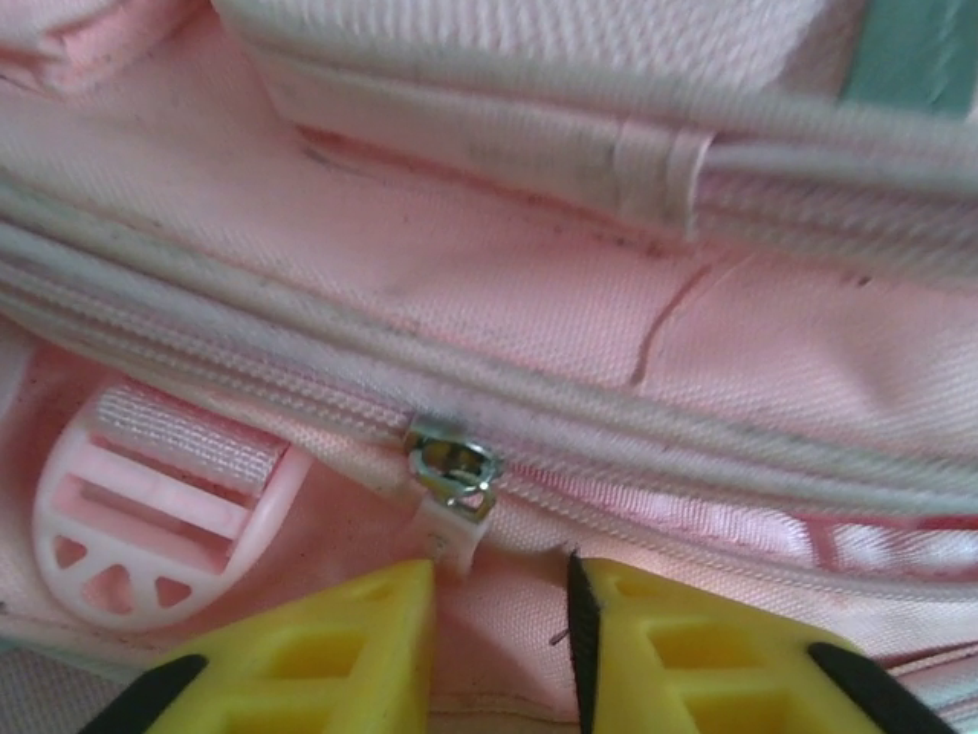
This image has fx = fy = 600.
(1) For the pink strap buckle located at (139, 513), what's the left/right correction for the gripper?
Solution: From here, 5.6 centimetres left.
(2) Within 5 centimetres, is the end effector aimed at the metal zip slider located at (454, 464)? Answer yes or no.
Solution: Yes
